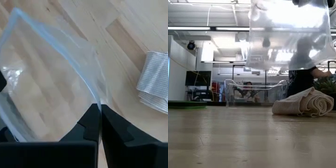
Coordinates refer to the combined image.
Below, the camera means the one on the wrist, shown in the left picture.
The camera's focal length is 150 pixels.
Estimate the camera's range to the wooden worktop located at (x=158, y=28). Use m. Close to 0.290 m.
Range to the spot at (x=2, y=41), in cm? The spot at (x=2, y=41) sits about 42.7 cm away.
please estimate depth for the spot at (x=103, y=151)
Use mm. It's roughly 337 mm from the lens.
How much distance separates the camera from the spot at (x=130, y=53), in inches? Roughly 12.2 in from the viewpoint.
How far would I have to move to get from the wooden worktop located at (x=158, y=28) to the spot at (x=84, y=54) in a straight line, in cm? It comes to 15.6 cm.
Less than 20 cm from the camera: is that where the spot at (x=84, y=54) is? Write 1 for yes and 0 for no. 0
